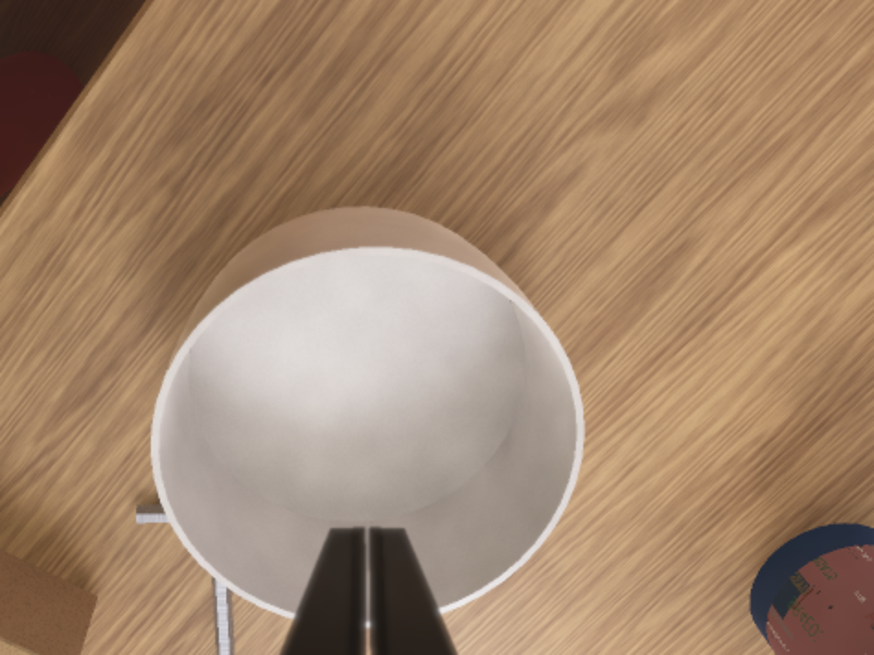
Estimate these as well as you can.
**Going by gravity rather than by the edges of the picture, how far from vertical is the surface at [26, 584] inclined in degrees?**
0

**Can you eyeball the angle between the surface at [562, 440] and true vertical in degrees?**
1

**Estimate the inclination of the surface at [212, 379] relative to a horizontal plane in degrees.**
0

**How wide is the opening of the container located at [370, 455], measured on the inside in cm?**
12.4

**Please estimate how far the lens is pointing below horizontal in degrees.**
66

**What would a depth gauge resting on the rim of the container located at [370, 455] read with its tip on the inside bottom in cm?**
5.3

